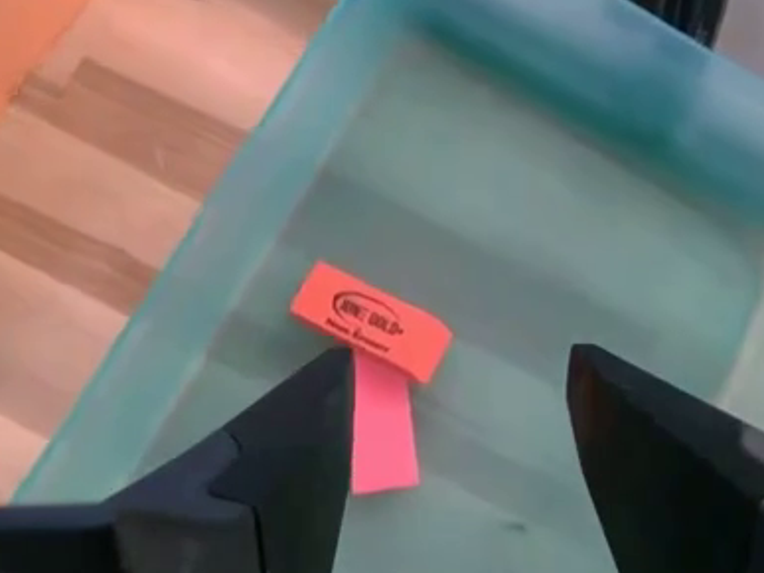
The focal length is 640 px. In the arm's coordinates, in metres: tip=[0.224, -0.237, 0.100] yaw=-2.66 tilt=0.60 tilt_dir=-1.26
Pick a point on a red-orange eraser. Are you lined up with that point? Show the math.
Red-orange eraser: pixel (385, 328)
Spot straight below the gripper: (403, 389)
Error right in the picture ≈ -0.006 m
Error up in the picture ≈ 0.018 m
Picture right, in the arm's axes = (cos(yaw), sin(yaw)) = (cos(-2.66), sin(-2.66)) = (-0.886, -0.463)
Picture up, in the arm's axes = (-sin(yaw), cos(yaw)) = (0.463, -0.886)
Move = error right · picture right + error up · picture up = -0.006 · (-0.886, -0.463) + 0.018 · (0.463, -0.886) = (0.014, -0.013) m
Target = tip + move = (0.224, -0.237) + (0.014, -0.013) = (0.238, -0.250) m
Distance to move = √(0.014² + (-0.013)²) = 0.019 m
Lined up (within 0.02 m)? 0.019 < 0.02, so yes
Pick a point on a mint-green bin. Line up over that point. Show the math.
Mint-green bin: pixel (512, 153)
Spot straight below the gripper: (403, 389)
Error right in the picture ≈ 0.040 m
Error up in the picture ≈ 0.085 m
Picture right, in the arm's axes = (cos(yaw), sin(yaw)) = (cos(-2.66), sin(-2.66)) = (-0.886, -0.463)
Picture up, in the arm's axes = (-sin(yaw), cos(yaw)) = (0.463, -0.886)
Move = error right · picture right + error up · picture up = 0.040 · (-0.886, -0.463) + 0.085 · (0.463, -0.886) = (0.004, -0.094) m
Target = tip + move = (0.224, -0.237) + (0.004, -0.094) = (0.228, -0.331) m
Distance to move = √(0.004² + (-0.094)²) = 0.094 m
Lined up to begin with (within 0.02 m)? 0.094 ≥ 0.02, so no
